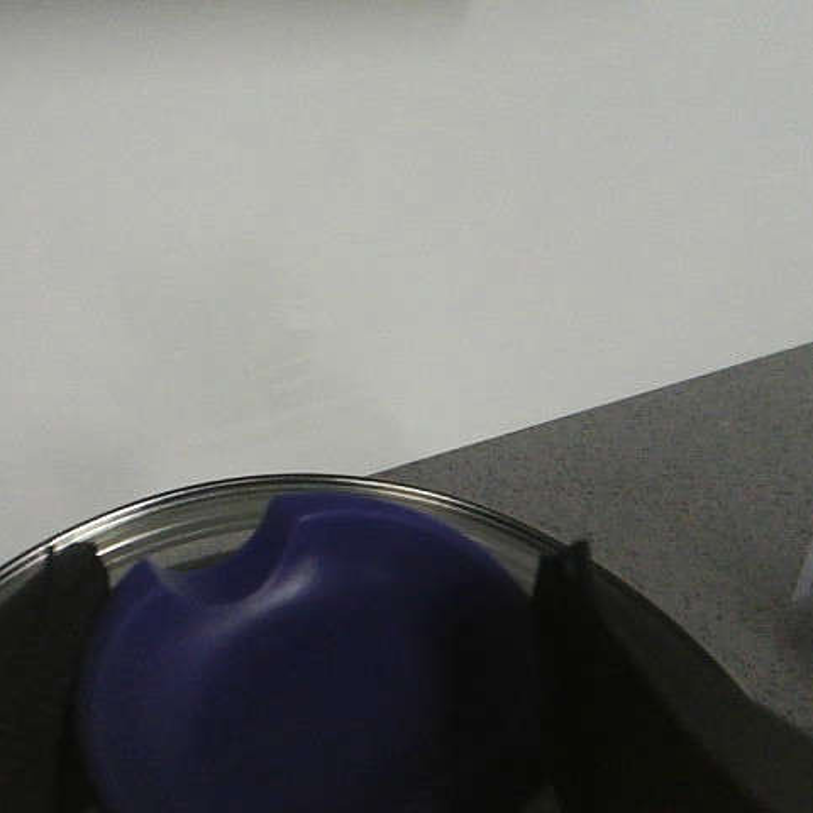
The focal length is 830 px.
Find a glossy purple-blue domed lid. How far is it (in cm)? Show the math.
Location: (344, 668)
Edges: (88, 653), (536, 653)
Span in the image = 536 − 88 = 448 px
True span ≈ 5.1 cm
Distance from the camera = focal length × true span ÷ span in the image = 830 × 5.1 ÷ 448 = 9.4 cm
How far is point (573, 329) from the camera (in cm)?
48.4
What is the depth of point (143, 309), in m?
0.36
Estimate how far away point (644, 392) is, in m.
0.53
